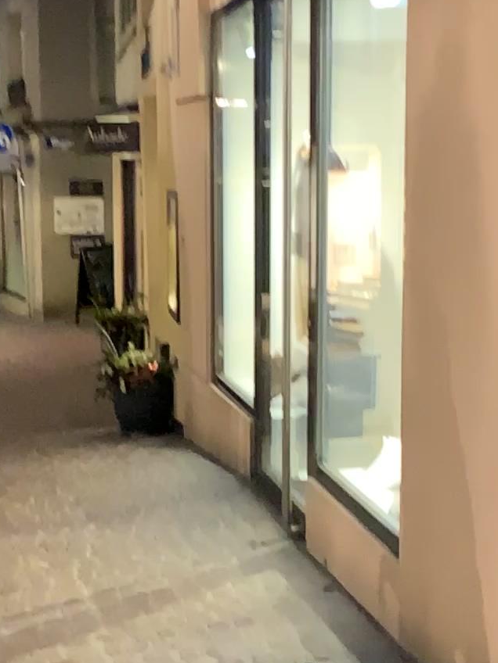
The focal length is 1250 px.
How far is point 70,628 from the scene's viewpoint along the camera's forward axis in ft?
14.1

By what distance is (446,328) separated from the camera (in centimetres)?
348

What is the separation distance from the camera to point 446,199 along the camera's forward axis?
11.2 feet

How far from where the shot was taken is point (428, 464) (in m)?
3.58

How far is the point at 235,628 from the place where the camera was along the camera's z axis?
4.28 meters
